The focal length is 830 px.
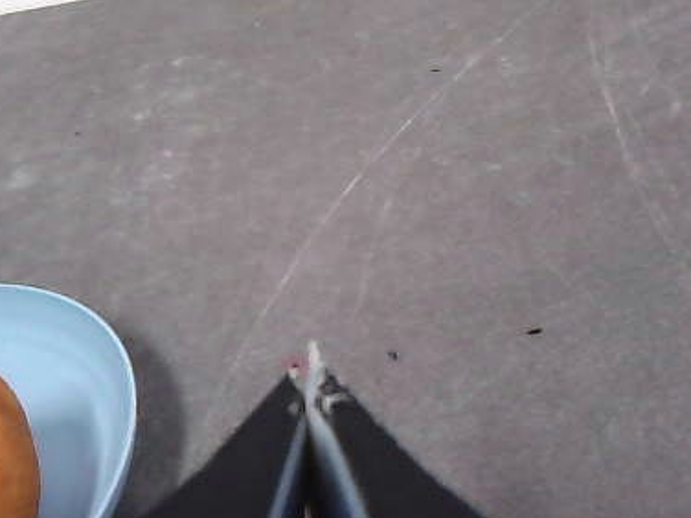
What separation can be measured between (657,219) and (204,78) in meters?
0.31

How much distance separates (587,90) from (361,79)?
134mm

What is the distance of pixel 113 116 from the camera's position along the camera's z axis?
0.52m

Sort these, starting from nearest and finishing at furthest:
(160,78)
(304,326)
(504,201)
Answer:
(304,326)
(504,201)
(160,78)

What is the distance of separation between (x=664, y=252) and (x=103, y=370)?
0.723 ft

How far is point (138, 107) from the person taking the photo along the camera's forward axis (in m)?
0.52

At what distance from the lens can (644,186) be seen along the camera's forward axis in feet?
1.22

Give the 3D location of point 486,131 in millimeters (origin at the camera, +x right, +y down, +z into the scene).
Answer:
(73, -67, 432)

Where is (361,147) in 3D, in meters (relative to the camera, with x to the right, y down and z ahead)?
(0.008, -0.059, 0.437)

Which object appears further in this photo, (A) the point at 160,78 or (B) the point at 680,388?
(A) the point at 160,78

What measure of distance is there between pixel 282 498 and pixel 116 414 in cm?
20.8

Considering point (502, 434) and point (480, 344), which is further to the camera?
point (480, 344)

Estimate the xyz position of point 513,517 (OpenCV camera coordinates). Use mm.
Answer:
(49, 75, 247)

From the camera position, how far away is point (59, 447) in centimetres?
29.2

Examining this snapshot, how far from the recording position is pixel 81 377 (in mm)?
310

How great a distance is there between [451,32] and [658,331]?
0.30 meters

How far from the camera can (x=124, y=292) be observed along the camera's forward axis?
364 mm

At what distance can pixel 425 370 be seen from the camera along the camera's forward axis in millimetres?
300

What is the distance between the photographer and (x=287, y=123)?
472mm

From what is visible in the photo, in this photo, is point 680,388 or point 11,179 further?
point 11,179

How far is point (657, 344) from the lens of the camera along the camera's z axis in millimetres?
294

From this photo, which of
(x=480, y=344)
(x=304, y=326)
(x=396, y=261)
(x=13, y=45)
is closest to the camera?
(x=480, y=344)

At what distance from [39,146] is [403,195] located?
0.791 ft
